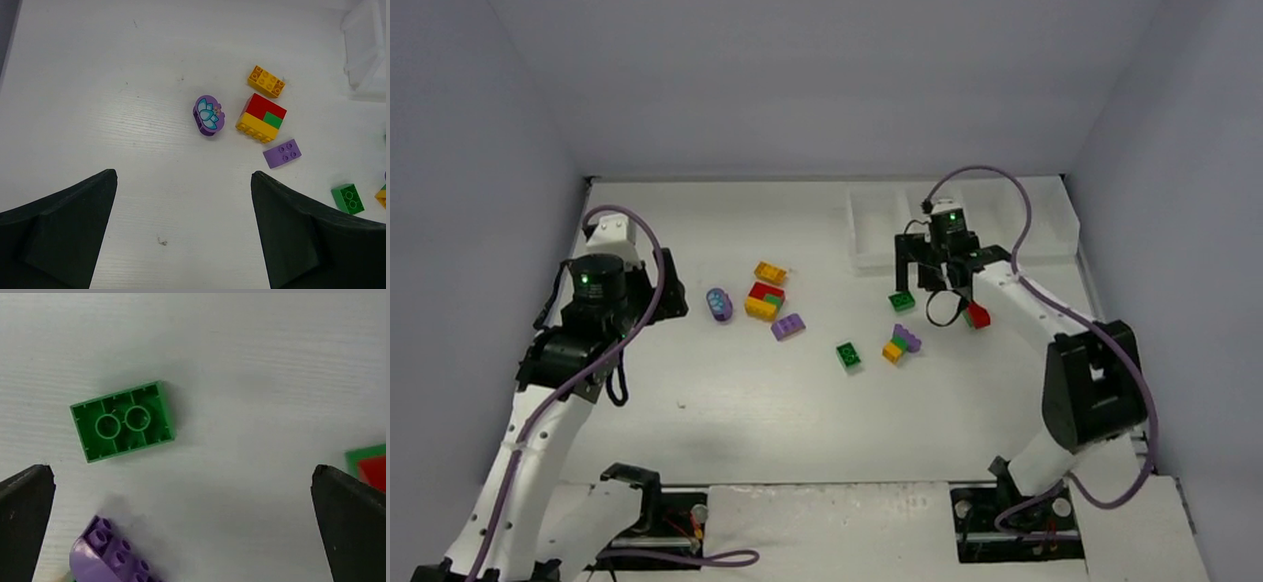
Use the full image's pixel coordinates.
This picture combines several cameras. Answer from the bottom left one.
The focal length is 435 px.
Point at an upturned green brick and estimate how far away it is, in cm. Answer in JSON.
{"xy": [123, 419], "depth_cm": 22.6}
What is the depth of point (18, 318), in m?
0.238
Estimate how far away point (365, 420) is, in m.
0.235
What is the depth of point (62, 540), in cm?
25.5
